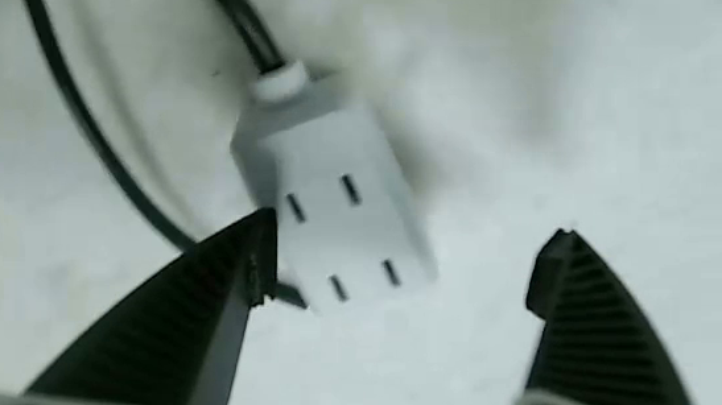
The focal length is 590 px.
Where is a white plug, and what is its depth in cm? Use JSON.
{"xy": [313, 152], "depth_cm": 11.7}
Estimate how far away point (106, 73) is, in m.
0.131
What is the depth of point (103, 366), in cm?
8.7
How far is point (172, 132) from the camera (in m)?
0.137
